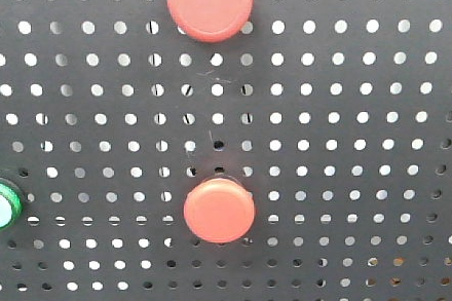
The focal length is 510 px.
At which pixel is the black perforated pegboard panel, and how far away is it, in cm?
(399, 130), 28.0 cm
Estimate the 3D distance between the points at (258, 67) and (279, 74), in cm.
1.2
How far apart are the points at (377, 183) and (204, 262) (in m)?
0.115
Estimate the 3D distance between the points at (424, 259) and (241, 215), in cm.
12.7
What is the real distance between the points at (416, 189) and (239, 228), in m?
0.107
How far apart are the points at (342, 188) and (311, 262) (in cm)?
5.3
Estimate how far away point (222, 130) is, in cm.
27.8
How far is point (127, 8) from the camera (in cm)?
25.0
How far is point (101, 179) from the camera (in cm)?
28.9
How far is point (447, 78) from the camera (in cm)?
26.8
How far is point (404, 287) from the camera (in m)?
0.327
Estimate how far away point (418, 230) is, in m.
0.309
